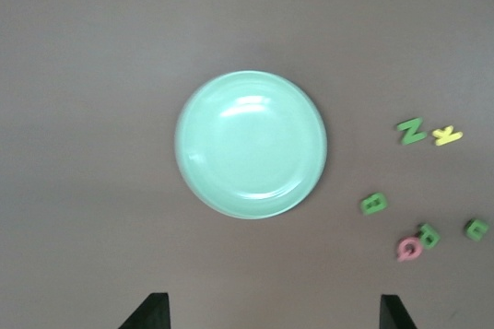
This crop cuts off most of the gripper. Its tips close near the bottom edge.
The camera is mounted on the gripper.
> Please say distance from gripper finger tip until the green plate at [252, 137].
359 millimeters.
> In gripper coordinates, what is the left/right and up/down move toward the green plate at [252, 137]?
53 millimeters to the left, 90 millimeters up.
